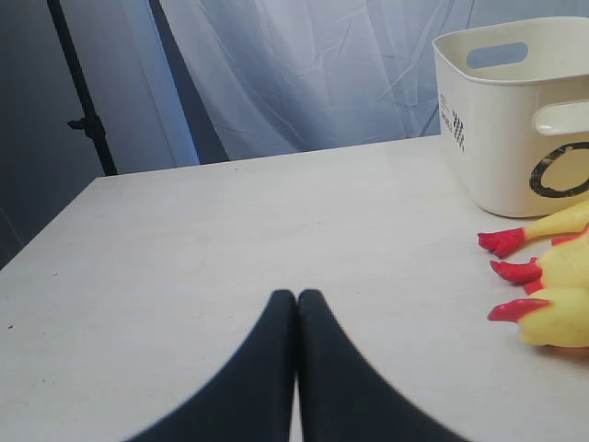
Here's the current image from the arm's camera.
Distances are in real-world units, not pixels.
1. What's the straight distance from the spot at pixel (164,103) over to the spot at pixel (474,114)?
79.1 centimeters.
2. What's the straight distance from the spot at pixel (235,314) over to the spot at pixel (367,105)?
53.2 centimeters.
3. What's the straight distance from the spot at pixel (479,40) over to the spot at pixel (300,332)?
59.0 centimeters.
4. Ranking the spot at pixel (235,314) and the spot at pixel (367,105) by distance from the camera, which comes out farther?
The spot at pixel (367,105).
